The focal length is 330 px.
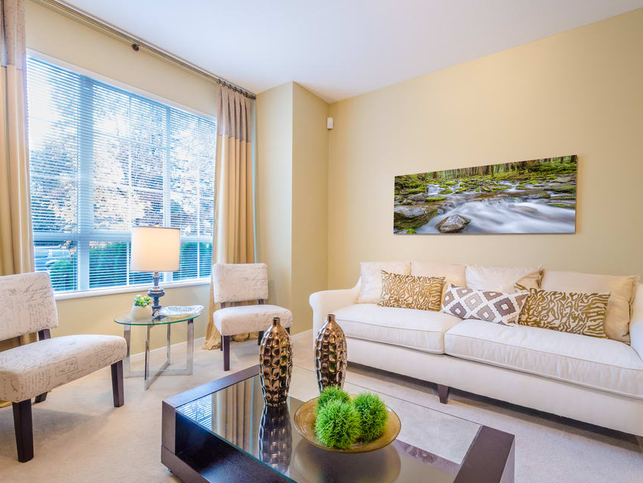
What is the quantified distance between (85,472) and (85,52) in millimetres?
2946

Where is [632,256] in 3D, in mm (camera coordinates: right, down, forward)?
(2308, 115, 2486)

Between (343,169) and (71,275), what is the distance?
290 centimetres

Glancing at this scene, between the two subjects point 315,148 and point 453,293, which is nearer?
point 453,293

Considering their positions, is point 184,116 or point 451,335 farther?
point 184,116

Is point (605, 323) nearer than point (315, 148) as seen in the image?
Yes

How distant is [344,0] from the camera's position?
2384 millimetres

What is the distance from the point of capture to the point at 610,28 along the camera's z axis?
256cm

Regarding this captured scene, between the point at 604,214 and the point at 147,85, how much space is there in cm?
403

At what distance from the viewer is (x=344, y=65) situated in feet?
10.7

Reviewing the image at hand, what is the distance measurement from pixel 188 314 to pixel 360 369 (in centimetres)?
150

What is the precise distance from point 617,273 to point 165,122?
4.08 metres

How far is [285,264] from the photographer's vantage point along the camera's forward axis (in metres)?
3.63

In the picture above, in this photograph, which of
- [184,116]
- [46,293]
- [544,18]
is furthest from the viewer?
[184,116]

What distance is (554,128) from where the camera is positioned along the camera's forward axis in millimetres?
2772

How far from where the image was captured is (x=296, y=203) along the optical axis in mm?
3646

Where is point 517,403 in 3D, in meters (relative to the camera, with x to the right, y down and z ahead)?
(1.19, 0.98, 2.01)

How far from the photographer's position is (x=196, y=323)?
3436mm

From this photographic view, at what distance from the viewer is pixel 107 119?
282cm

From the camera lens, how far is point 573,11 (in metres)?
2.48

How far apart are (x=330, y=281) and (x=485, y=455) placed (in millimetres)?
3068

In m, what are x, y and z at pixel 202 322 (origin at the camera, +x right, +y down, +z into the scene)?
(-1.26, 0.86, 3.49)

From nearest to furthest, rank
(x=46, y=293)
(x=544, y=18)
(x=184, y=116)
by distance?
(x=46, y=293) → (x=544, y=18) → (x=184, y=116)
